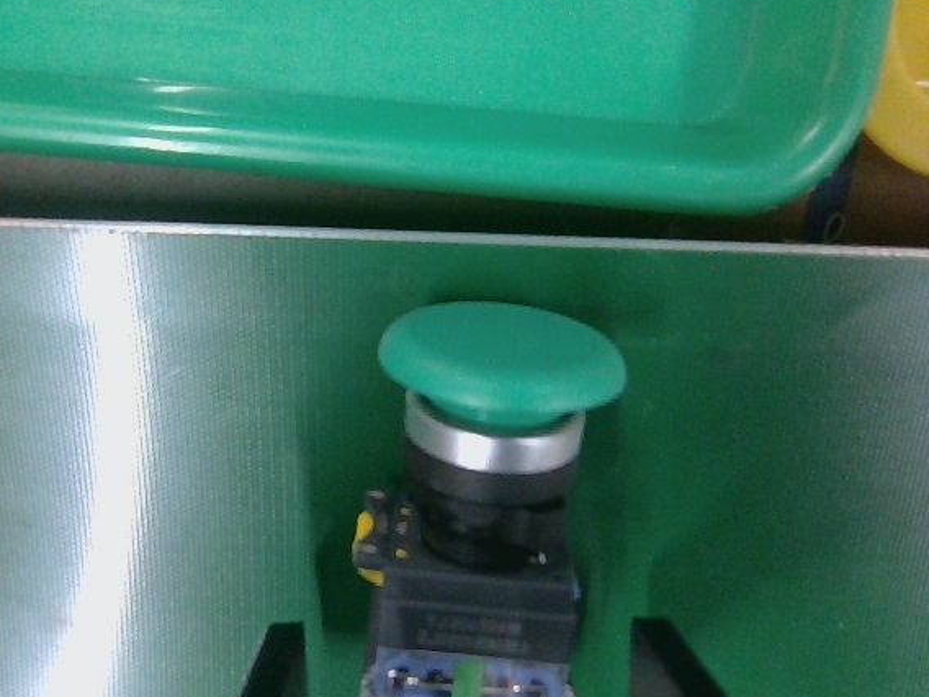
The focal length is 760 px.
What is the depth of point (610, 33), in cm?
18.5
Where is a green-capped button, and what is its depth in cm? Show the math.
Pixel: (498, 365)
Opposite edges: (383, 367), (623, 367)
Span in pixels = 623 − 383 = 240 px
Physical span ≈ 3.9 cm
Depth = focal length × physical span ÷ span in pixels = 760 × 3.9 ÷ 240 = 12.3 cm
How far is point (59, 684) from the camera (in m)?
0.159
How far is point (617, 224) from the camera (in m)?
0.196
